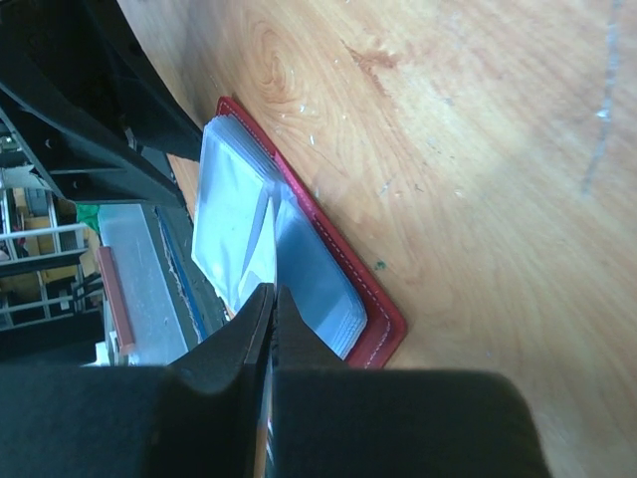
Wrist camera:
Pixel (258, 43) is less than 0.12m from camera, true? Answer yes or no. -> No.
Under 0.6m from the camera, pixel (175, 169)? Answer yes or no. -> Yes.
Along the camera's optical axis, how much farther is pixel (175, 334) than pixel (80, 182), in meters? -> 0.18m.
How far does the camera sit from pixel (86, 290), in meters? -> 4.65m.
